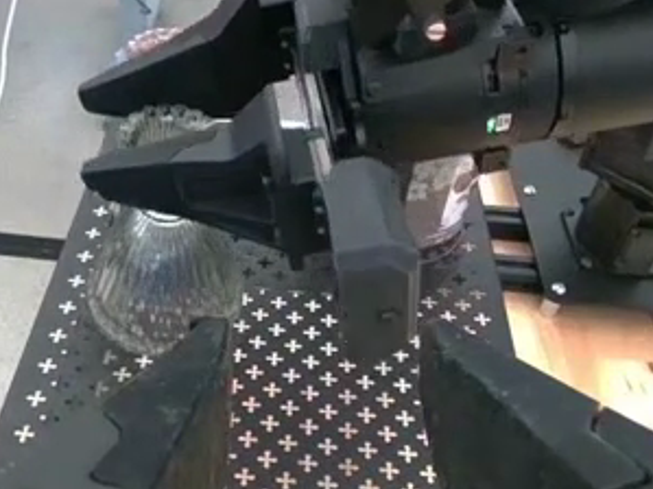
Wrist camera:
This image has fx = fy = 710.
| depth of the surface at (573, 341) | 20.3 inches. |
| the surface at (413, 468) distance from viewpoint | 11.0 inches. |
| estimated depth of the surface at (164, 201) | 9.3 inches. |
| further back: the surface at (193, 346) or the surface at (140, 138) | The surface at (140, 138). |
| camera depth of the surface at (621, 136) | 18.1 inches. |
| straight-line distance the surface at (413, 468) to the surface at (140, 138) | 6.4 inches. |
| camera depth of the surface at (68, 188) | 67.5 inches. |
